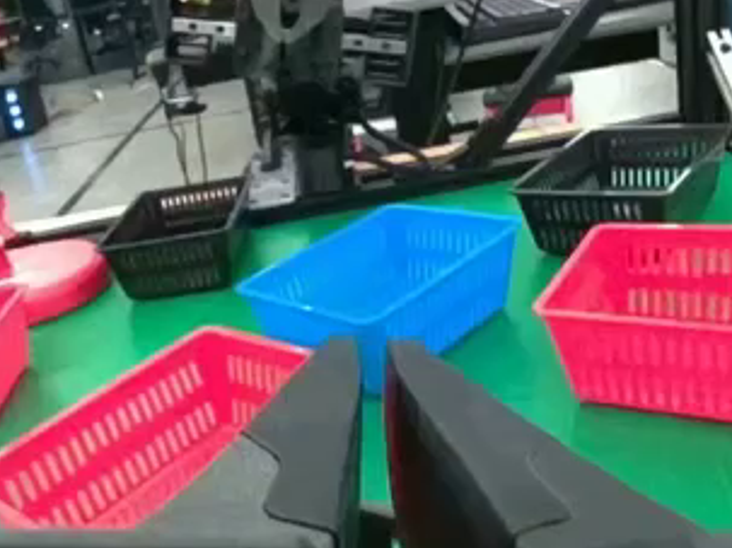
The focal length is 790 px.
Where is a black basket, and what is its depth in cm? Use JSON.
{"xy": [631, 158], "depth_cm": 63.7}
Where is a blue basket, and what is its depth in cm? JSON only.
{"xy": [373, 266], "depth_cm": 54.5}
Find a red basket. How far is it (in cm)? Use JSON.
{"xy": [680, 351], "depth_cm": 34.4}
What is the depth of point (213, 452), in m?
0.411
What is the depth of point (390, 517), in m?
0.269
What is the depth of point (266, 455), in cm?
7.1
